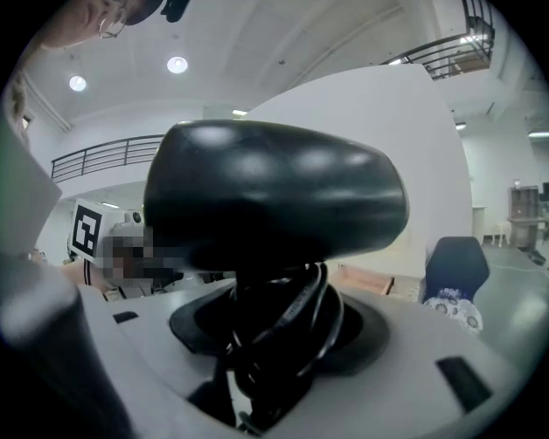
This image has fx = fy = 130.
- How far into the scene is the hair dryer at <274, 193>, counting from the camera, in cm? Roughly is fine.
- It's 6 cm away.
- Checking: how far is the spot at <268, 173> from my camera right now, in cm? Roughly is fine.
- The spot at <268, 173> sits about 6 cm away.
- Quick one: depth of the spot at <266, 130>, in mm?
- I'd say 63 mm.
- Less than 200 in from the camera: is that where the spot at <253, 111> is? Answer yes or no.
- Yes
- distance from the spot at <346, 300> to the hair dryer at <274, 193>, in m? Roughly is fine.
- approx 0.08 m
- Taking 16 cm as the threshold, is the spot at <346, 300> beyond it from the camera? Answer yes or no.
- No
